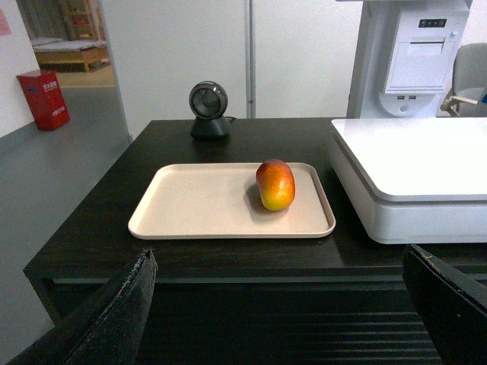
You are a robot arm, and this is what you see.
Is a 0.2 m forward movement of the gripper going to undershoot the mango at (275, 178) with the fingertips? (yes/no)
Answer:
yes
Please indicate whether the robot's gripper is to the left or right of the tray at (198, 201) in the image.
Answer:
right
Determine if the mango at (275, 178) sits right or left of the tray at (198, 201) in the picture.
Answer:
right
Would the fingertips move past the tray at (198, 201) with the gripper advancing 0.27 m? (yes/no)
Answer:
no
